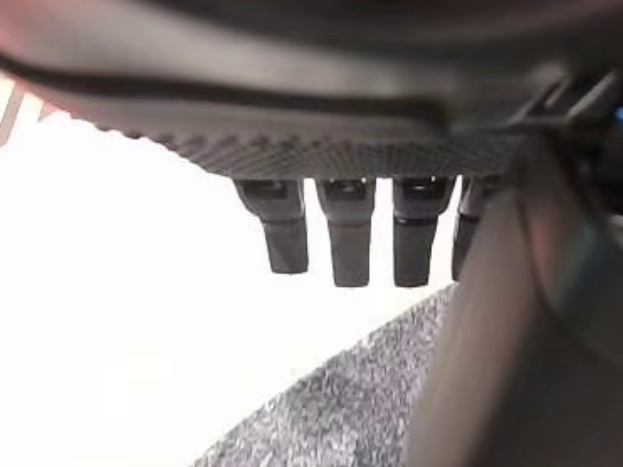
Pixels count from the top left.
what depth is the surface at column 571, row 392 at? The range from the camera to the surface at column 571, row 392 is 5.9 cm.
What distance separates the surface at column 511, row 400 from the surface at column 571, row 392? The distance from the surface at column 511, row 400 to the surface at column 571, row 392 is 0.8 cm.
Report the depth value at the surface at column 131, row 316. The scene depth at the surface at column 131, row 316 is 51.2 cm.
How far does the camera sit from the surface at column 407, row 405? The camera's distance to the surface at column 407, row 405 comes out to 42.2 cm.
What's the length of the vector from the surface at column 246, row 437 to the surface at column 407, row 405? The 3D distance between the surface at column 246, row 437 and the surface at column 407, row 405 comes to 14.7 cm.
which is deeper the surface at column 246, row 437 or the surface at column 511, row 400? Between the surface at column 246, row 437 and the surface at column 511, row 400, the greater distance from the camera belongs to the surface at column 246, row 437.
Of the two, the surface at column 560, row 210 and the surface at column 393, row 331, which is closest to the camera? Weighing the surface at column 560, row 210 against the surface at column 393, row 331 for camera distance, the nearer is the surface at column 560, row 210.
